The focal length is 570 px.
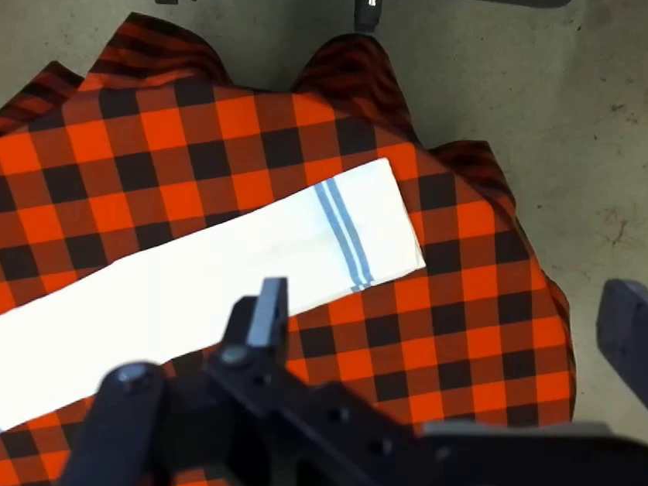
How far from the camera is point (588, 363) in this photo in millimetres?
1503

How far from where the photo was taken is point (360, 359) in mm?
709

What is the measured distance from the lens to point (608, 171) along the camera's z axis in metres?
1.318

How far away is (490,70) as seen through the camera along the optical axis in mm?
1251

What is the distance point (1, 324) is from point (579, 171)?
1198 millimetres

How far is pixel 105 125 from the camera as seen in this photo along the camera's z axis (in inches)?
24.33

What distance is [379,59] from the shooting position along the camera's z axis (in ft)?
2.971

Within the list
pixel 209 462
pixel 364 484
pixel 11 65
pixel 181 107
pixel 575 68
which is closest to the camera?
pixel 364 484

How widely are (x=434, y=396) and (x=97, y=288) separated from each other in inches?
17.13

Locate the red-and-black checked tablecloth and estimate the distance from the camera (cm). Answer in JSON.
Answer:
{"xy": [478, 278], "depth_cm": 67.5}

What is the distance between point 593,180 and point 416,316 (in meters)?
0.857

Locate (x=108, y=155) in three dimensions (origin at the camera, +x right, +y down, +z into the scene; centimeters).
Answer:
(-23.7, -9.6, 62.9)

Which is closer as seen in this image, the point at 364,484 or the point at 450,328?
the point at 364,484

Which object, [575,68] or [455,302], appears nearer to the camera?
[455,302]

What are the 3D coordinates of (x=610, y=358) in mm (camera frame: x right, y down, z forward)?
(79, 32, 155)

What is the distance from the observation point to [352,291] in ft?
2.224

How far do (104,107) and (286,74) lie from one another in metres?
0.782

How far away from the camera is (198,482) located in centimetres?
76.4

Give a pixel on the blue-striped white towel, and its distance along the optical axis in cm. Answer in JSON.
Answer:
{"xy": [147, 299], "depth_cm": 67.8}
